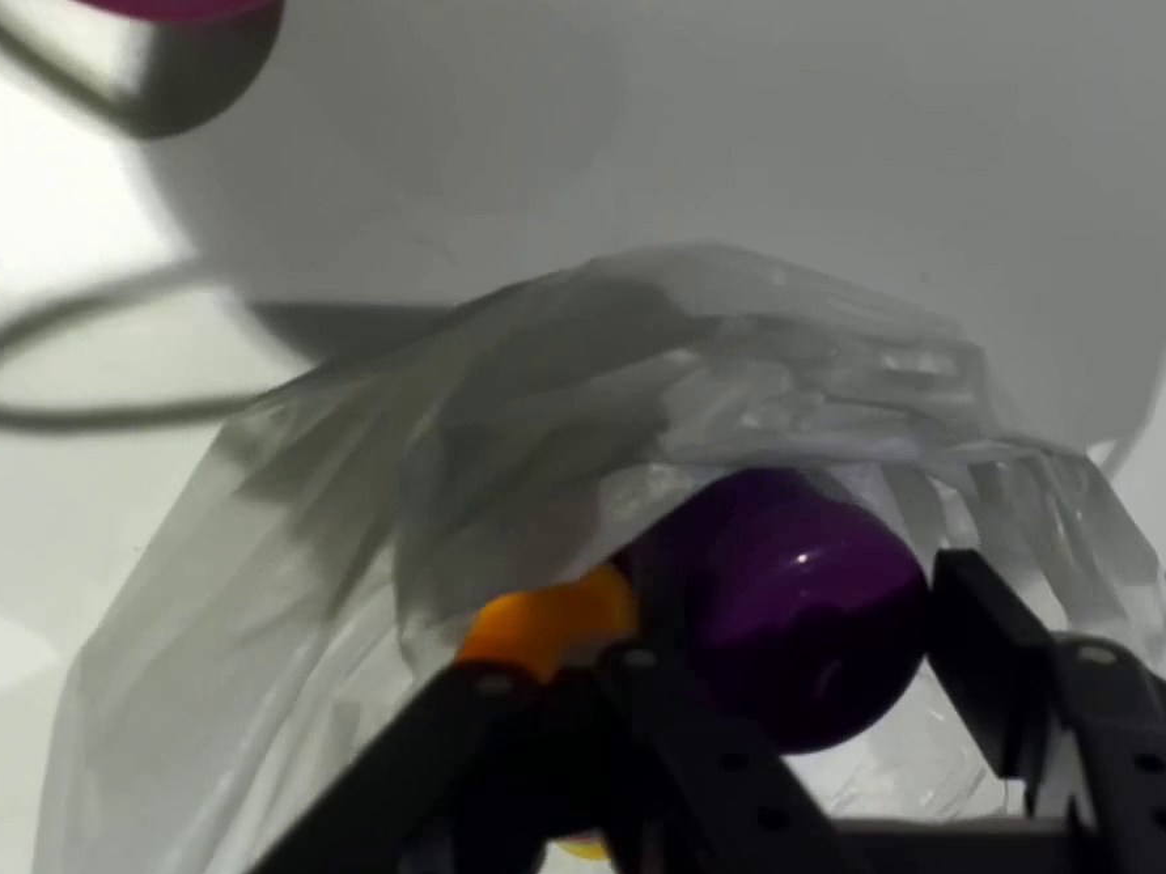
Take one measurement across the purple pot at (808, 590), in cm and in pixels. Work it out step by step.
Actual size ~ 5.0 cm
Edge pixels: (687, 501), (892, 703)
Apparent size = sqrt((892 - 687)**2 + (703 - 501)**2) = 288 px
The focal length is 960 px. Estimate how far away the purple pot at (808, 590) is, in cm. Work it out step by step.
Depth = focal length * actual size / apparent size = 960 * 5.0 / 288 = 16.7 cm
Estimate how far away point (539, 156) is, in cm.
18.1
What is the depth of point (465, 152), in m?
0.18
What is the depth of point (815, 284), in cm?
20.2
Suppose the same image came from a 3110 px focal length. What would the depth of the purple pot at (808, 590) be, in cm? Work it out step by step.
Depth = focal length * actual size / apparent size = 3110 * 5.0 / 288 = 54.0 cm
